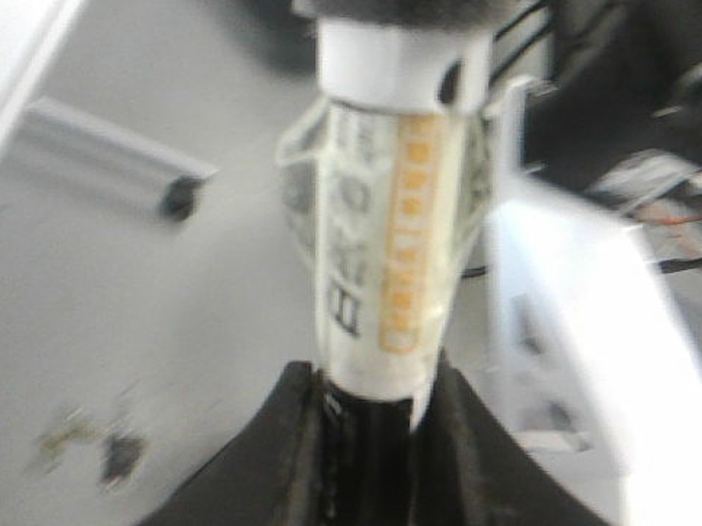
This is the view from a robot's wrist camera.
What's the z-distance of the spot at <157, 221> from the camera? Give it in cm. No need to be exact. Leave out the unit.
116
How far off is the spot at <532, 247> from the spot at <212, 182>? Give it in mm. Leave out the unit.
875
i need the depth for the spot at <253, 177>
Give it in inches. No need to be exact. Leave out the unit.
51
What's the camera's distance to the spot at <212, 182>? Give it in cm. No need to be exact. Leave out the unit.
125
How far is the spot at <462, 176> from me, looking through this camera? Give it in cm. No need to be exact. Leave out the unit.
9
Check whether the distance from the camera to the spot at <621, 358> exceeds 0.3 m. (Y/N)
Y.
